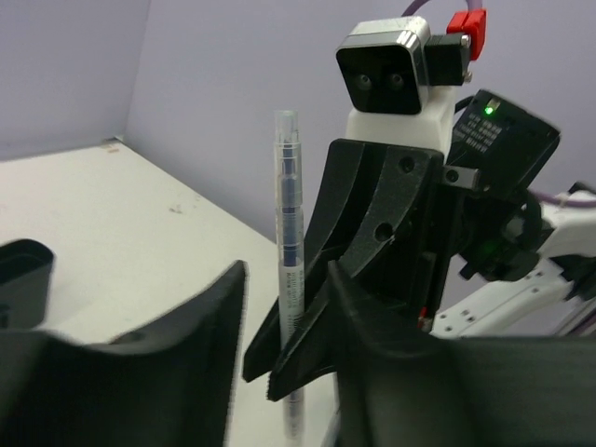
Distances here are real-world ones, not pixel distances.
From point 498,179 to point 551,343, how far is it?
0.23 meters

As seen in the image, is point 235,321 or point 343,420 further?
point 235,321

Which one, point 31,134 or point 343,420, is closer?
point 343,420

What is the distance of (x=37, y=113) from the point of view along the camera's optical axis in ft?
2.24

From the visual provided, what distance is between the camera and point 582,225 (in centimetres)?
35.3

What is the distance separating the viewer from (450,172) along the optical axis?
0.17m

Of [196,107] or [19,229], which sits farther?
[196,107]

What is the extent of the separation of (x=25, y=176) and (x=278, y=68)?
1.636ft

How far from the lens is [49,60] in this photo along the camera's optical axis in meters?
0.65

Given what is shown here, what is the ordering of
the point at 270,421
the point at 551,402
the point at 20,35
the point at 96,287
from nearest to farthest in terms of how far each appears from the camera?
the point at 551,402 < the point at 270,421 < the point at 96,287 < the point at 20,35

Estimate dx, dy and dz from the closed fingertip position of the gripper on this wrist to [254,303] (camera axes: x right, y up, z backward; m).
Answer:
(-0.075, -0.105, -0.466)

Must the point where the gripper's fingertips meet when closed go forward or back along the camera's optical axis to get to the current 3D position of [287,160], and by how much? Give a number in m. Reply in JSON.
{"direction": "back", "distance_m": 0.024}

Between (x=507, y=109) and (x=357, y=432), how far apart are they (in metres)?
0.21

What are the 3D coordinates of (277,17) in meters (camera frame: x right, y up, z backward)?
(-0.051, 0.398, -0.685)

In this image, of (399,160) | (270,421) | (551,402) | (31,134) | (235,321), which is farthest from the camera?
(31,134)

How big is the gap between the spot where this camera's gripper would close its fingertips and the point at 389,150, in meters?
0.08

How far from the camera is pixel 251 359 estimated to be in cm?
14.4

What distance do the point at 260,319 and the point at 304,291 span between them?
1.477ft

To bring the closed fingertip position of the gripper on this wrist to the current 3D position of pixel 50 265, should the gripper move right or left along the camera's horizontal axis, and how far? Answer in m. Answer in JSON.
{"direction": "left", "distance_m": 0.267}

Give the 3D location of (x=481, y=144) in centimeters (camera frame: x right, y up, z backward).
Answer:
(11.2, 5.1, -22.8)

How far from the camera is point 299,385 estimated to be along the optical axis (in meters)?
0.15

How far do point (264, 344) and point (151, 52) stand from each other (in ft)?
2.84

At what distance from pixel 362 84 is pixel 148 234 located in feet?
1.82

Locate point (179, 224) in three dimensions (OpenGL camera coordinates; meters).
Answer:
(-0.241, 0.003, -0.701)

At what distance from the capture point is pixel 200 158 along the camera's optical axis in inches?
33.38

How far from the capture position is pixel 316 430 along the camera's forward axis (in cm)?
46.6

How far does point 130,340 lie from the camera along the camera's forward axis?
72 mm
